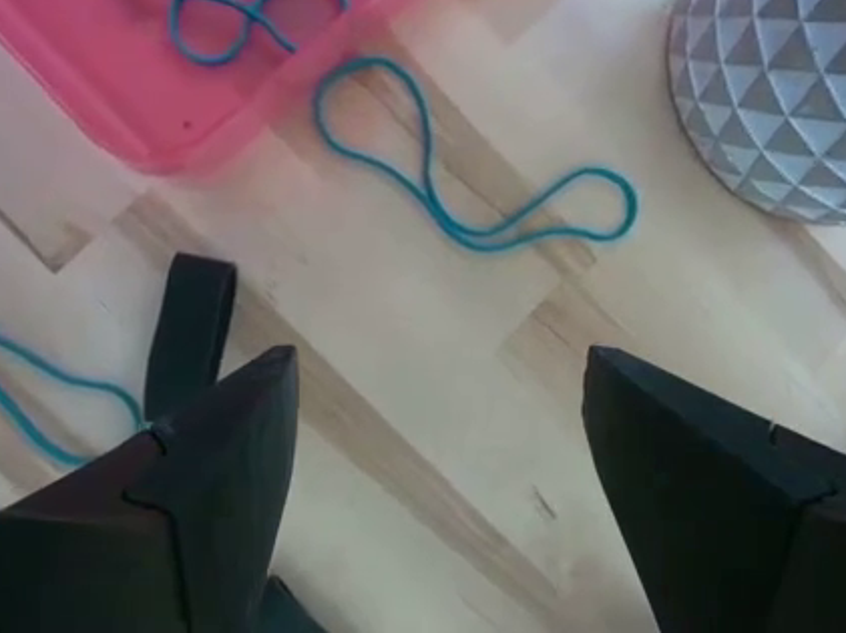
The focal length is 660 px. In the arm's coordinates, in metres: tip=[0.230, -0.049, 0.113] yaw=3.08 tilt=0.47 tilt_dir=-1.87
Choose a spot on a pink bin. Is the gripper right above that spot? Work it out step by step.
Pink bin: at (169, 111)
Spot straight below the gripper: (378, 355)
Gap right in the image ≈ -0.075 m
Gap up in the image ≈ 0.086 m
Image right, in the arm's axes = (cos(yaw), sin(yaw)) = (cos(3.08), sin(3.08)) = (-0.998, 0.062)
Image up, in the arm's axes = (-sin(yaw), cos(yaw)) = (-0.062, -0.998)
Move = gap right × image right + gap up × image up = -0.075 × (-0.998, 0.062) + 0.086 × (-0.062, -0.998) = (0.070, -0.090) m
New position = tip + move = (0.230, -0.049) + (0.070, -0.090) = (0.300, -0.139) m
Length of the move = √(0.070² + (-0.090)²) = 0.114 m
Lined up (within 0.02 m)? 0.114 ≥ 0.02, so no
